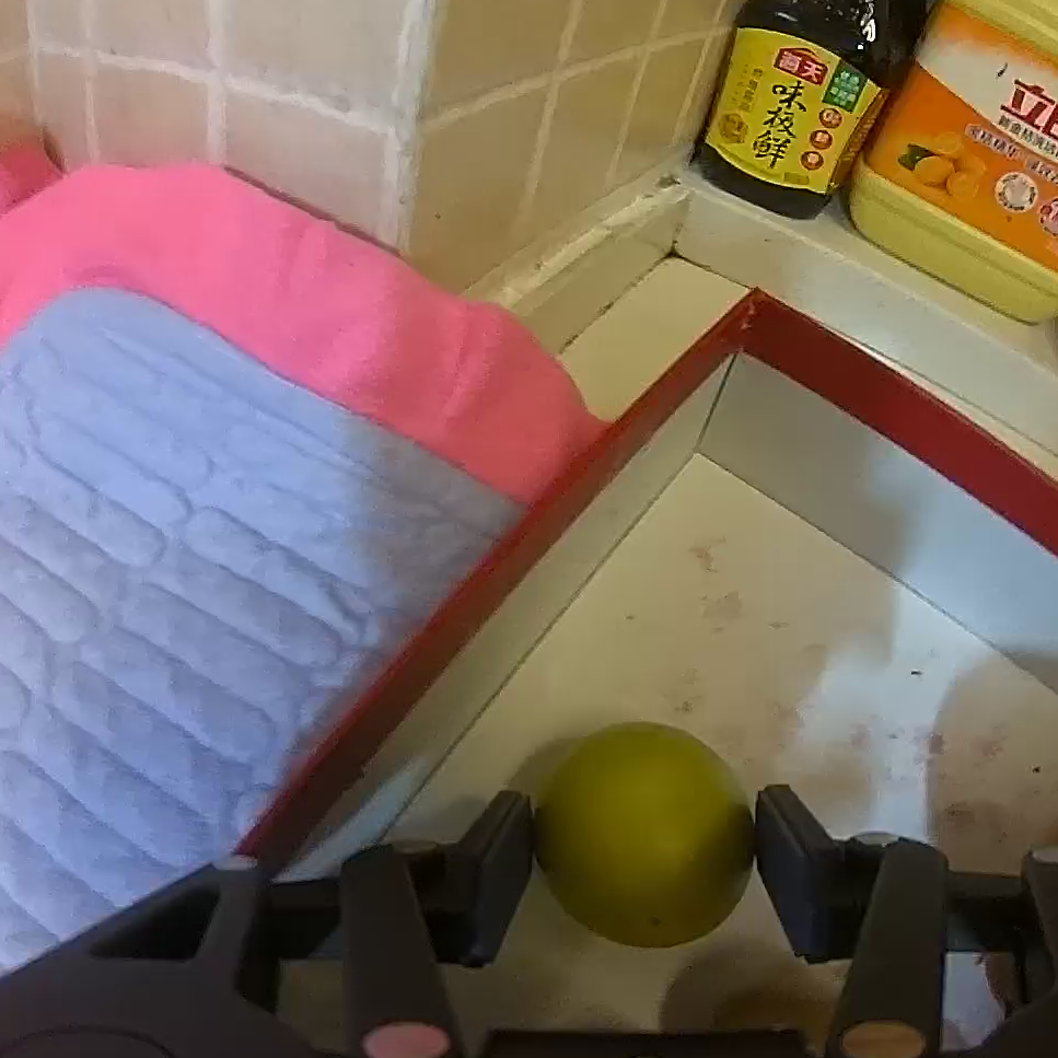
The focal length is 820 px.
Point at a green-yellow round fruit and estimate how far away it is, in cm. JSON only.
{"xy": [643, 832], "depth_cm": 13.4}
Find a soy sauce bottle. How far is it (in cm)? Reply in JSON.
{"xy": [804, 66], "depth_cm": 32.7}
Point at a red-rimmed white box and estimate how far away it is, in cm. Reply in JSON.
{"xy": [968, 438], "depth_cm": 20.2}
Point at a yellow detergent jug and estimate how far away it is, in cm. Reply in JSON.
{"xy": [1045, 131], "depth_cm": 31.8}
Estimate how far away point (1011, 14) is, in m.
0.281
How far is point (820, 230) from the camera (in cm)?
40.5
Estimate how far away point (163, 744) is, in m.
0.174
